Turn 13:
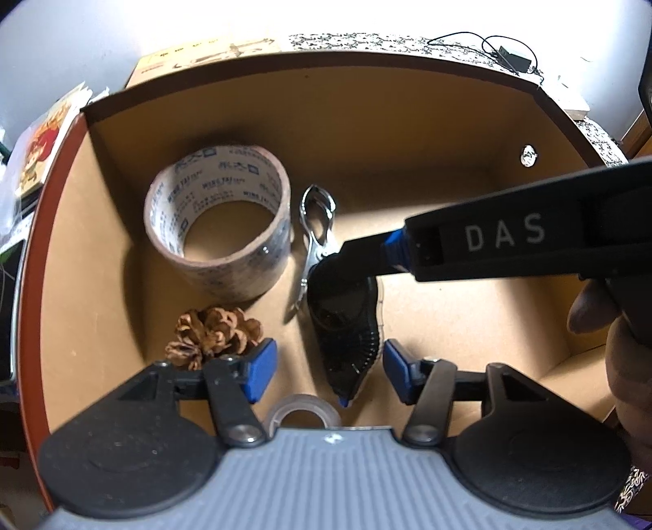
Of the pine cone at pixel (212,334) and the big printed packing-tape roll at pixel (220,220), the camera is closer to the pine cone.
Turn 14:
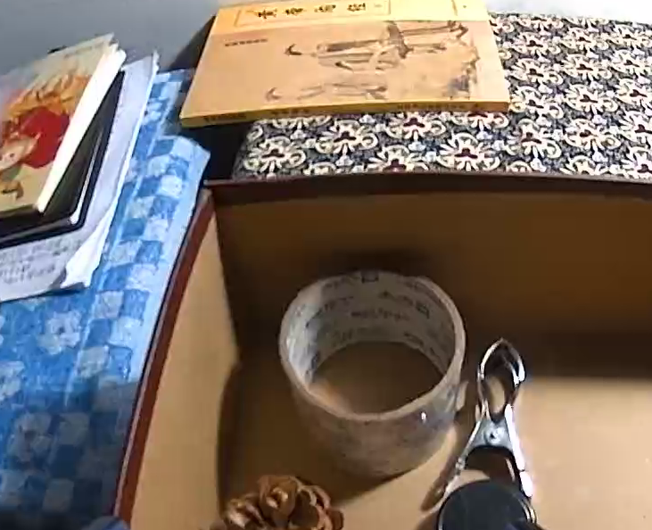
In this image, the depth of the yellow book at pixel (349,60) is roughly 0.508 meters.
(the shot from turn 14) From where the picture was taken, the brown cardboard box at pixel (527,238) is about 0.287 meters away.
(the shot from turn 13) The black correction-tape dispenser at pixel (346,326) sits 0.135 meters from the camera.
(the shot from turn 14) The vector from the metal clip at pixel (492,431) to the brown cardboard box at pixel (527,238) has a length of 0.088 meters.
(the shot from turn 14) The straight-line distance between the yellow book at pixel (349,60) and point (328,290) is 0.271 meters.
